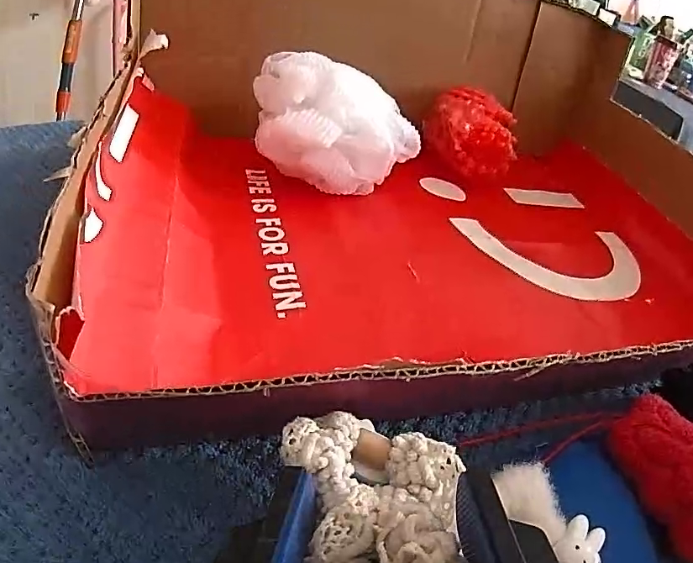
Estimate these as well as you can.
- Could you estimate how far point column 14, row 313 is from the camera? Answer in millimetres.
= 186
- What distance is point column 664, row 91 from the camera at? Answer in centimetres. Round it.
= 114
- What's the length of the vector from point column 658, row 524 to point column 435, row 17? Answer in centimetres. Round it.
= 34
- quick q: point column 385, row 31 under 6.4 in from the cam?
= no
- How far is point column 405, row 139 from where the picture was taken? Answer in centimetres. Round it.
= 29
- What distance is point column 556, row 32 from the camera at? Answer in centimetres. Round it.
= 35
